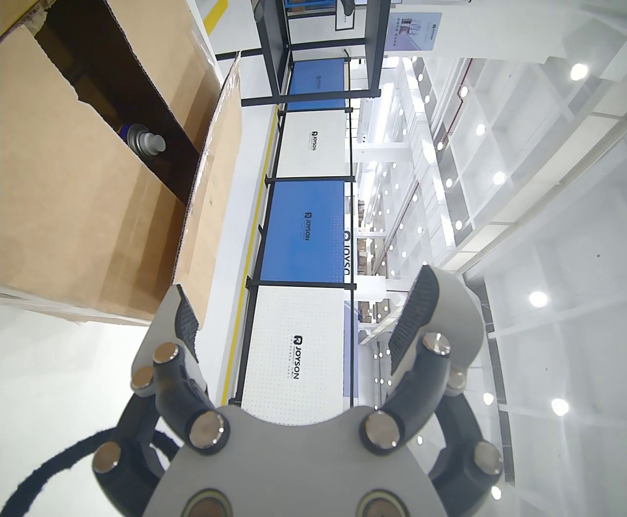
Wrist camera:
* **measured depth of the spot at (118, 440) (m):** 0.07
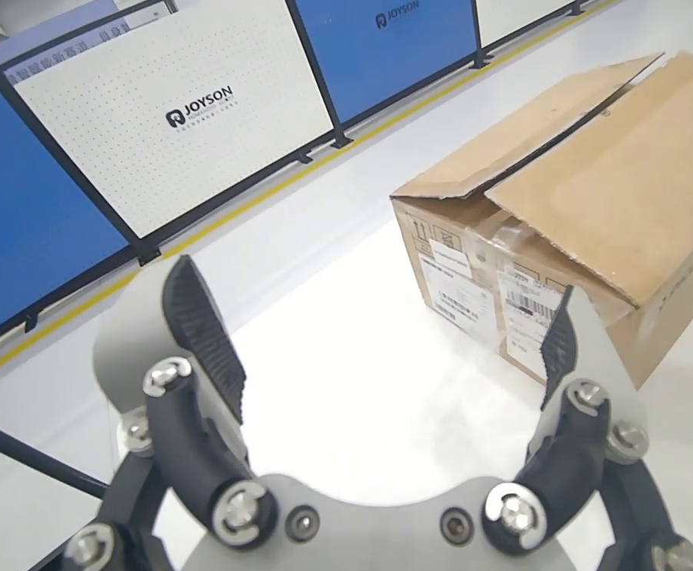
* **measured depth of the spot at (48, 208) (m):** 1.93
